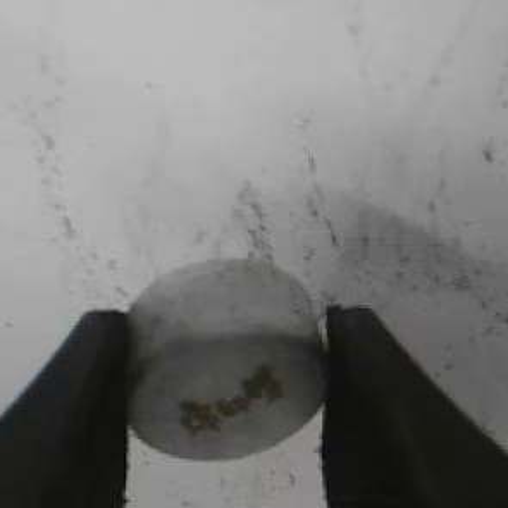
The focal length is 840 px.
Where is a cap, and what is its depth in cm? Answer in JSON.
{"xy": [226, 359], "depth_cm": 11.1}
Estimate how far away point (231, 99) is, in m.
0.133
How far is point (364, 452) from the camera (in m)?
0.092
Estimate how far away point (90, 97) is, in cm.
14.1
